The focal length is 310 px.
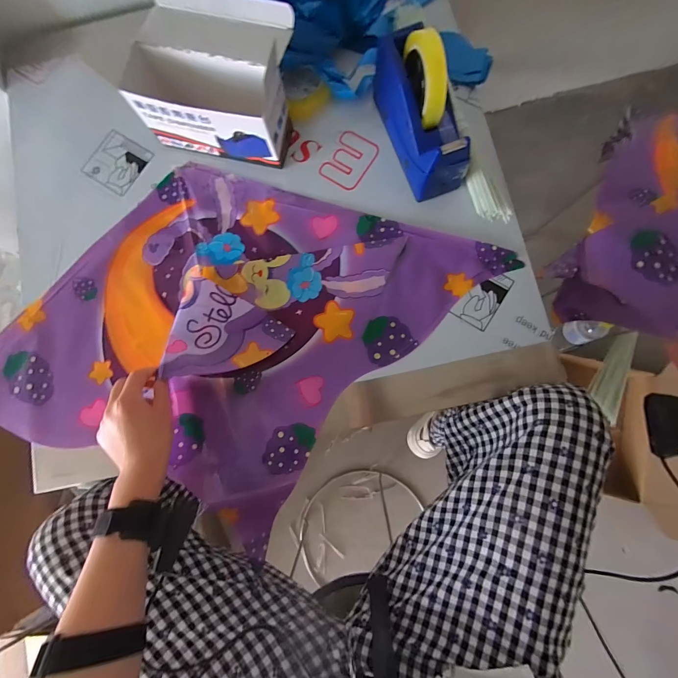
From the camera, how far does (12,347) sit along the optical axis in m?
0.483

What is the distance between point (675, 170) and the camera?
1.690 ft

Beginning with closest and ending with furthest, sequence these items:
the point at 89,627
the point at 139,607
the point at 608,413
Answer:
1. the point at 89,627
2. the point at 139,607
3. the point at 608,413

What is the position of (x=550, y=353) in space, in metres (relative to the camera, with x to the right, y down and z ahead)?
(0.310, 0.022, 0.460)

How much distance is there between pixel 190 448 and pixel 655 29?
1590 millimetres

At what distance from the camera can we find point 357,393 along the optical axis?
907mm

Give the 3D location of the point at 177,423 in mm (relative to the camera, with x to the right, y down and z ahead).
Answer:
(-230, 120, 447)

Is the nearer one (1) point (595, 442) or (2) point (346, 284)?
(1) point (595, 442)

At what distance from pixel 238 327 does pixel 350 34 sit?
505mm

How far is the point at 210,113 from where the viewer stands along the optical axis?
429 mm

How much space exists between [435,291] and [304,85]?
1.368 feet

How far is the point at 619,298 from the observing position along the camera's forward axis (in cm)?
53.3

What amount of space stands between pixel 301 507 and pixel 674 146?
1.082m

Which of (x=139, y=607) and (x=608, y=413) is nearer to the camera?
(x=139, y=607)

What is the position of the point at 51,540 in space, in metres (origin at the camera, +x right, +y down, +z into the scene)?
(-0.354, 0.247, 0.386)

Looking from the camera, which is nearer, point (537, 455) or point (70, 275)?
point (537, 455)

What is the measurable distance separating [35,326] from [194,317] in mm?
266

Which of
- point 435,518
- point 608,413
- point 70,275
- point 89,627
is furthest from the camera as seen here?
point 608,413

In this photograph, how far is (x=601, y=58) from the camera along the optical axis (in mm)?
958

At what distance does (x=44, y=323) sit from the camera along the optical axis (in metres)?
0.495

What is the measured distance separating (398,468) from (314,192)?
0.712m

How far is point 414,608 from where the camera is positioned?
0.366 metres

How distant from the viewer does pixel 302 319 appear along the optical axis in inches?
18.69
